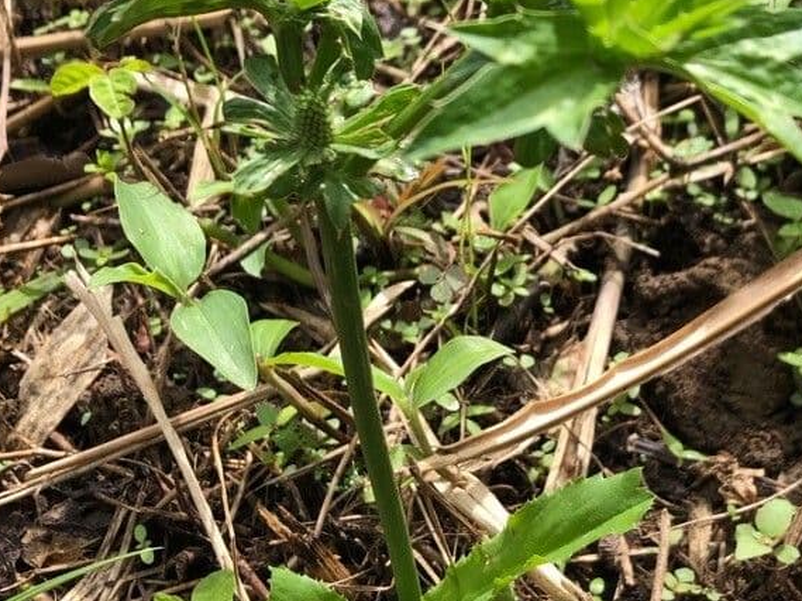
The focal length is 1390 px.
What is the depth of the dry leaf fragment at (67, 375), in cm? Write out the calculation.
Edge pixels: (98, 322), (13, 435)
Actual size ≈ 5.2 cm
Size in the image = √((98 - 13)² + (435 - 322)²) = 141 px
Depth = focal length × actual size / size in the image = 1390 × 5.2 / 141 = 51.3 cm
